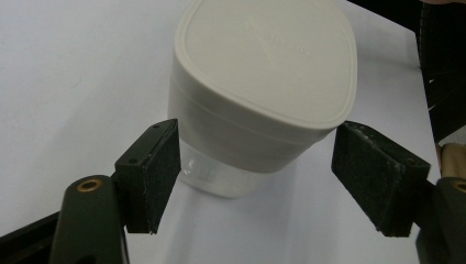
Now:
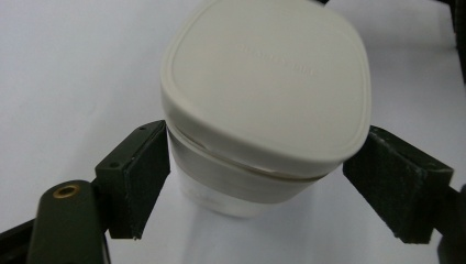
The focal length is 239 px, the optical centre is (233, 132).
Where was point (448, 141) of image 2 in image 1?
[412, 145]
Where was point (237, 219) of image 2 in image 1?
[221, 201]
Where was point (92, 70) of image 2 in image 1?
[84, 47]
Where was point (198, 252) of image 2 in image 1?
[180, 230]
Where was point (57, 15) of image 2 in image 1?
out of view
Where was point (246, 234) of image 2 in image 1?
[229, 216]
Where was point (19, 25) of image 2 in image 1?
out of view
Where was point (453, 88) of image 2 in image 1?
[416, 101]
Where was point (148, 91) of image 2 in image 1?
[140, 74]
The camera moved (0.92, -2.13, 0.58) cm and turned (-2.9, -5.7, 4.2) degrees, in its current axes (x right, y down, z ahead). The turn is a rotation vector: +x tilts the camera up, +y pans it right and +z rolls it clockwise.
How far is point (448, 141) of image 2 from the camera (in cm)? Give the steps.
In image 1: (412, 145)
Lens distortion: small
With the camera's turn undone = (412, 145) rotated by (2.9, 5.7, -4.2) degrees = (452, 118)
Shift in y = 118 - 141 = -23 px
Pixels from centre = 118 - 132 = -14 px
Depth = (focal length * move down - pixels from centre * move ahead) / shift = (239 * (-2.13) - (-14) * 0.58) / (-23) = (-509.07 - (-8.12)) / (-23) = -500.95 / (-23) = 21.8 cm
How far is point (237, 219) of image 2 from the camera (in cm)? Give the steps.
In image 1: (221, 201)
Lens distortion: small
With the camera's turn undone = (221, 201) rotated by (2.9, 5.7, -4.2) degrees = (249, 188)
Shift in y = 188 - 219 = -31 px
Pixels from centre = 188 - 132 = 56 px
Depth = (focal length * move down - pixels from centre * move ahead) / shift = (239 * (-2.13) - 56 * 0.58) / (-31) = (-509.07 - 32.48) / (-31) = -541.55 / (-31) = 17.5 cm
